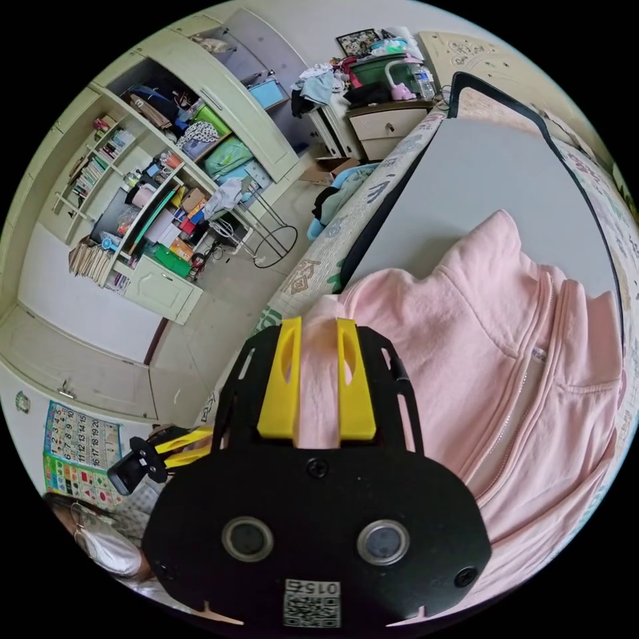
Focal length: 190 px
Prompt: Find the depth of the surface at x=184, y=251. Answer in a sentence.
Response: The depth of the surface at x=184, y=251 is 1578 mm.

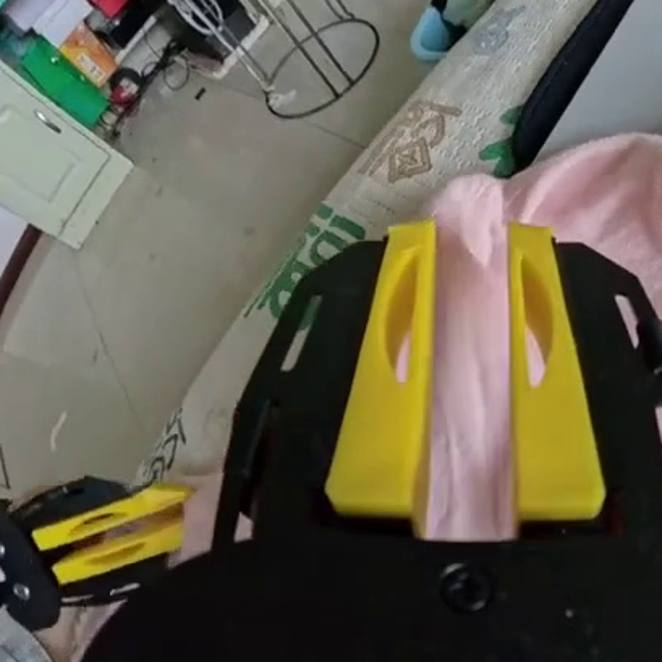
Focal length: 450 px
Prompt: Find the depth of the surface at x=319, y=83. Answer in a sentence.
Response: The depth of the surface at x=319, y=83 is 1266 mm.

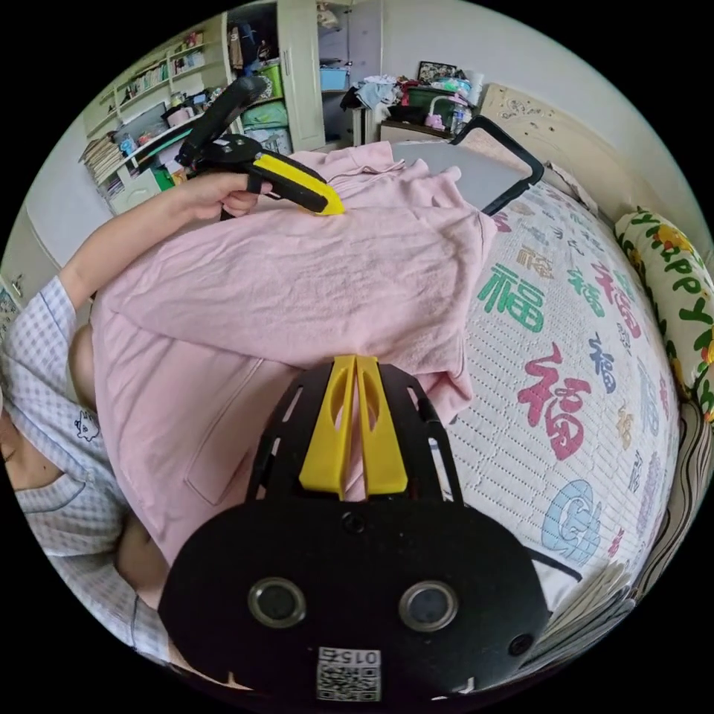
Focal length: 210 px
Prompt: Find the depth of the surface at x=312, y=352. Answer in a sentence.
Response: The depth of the surface at x=312, y=352 is 171 mm.

